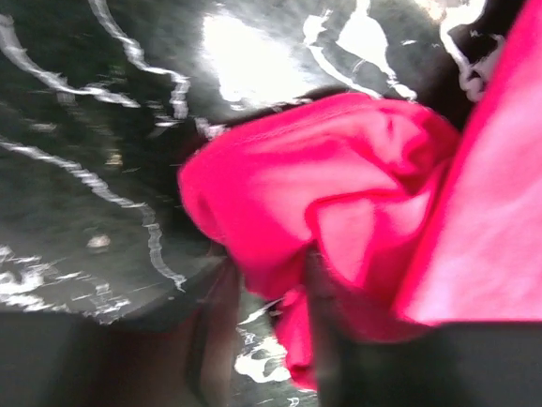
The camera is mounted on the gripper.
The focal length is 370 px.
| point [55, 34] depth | 0.105 meters |
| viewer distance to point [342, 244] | 0.130 meters |
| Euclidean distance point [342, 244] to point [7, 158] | 0.113 meters |
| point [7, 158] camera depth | 0.116 meters |
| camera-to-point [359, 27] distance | 0.127 meters |
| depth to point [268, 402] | 0.201 meters |
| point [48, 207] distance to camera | 0.125 meters |
